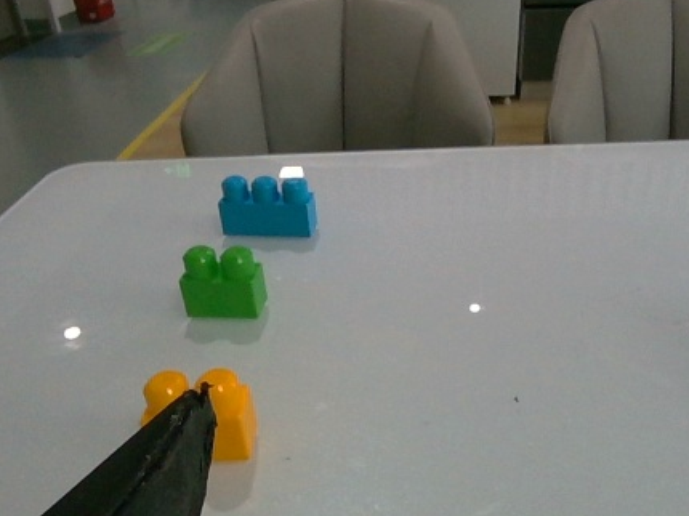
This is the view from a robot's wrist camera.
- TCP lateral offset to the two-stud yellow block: left: 4.4 inches
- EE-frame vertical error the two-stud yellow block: down: 8.3 inches
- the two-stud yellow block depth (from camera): 15.6 inches
